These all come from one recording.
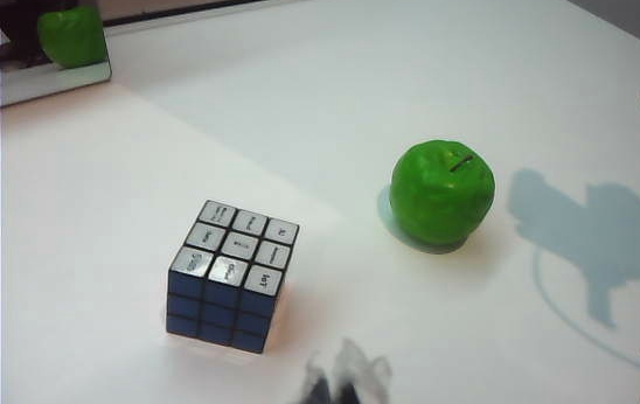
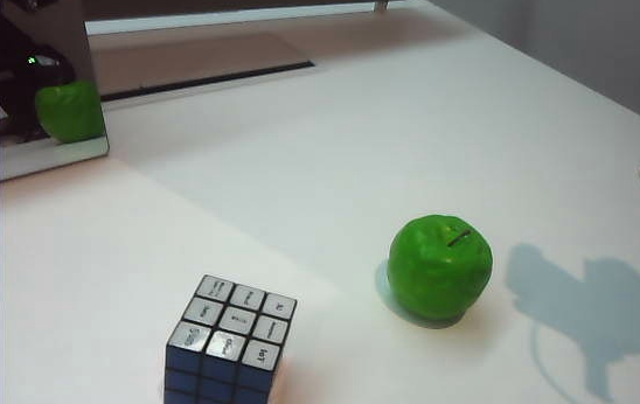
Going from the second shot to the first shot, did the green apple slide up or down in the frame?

up

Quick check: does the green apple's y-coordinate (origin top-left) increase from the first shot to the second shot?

yes

